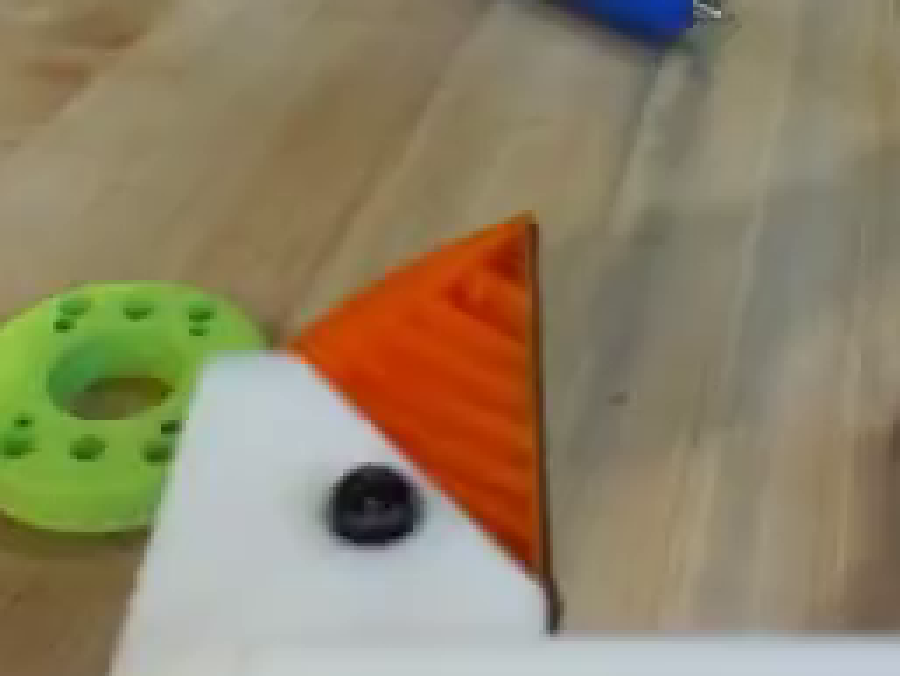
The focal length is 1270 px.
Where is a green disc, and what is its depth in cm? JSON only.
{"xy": [75, 390], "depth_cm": 37.9}
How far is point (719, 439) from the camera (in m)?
0.395
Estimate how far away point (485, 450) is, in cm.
14.5
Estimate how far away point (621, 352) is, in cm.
42.5
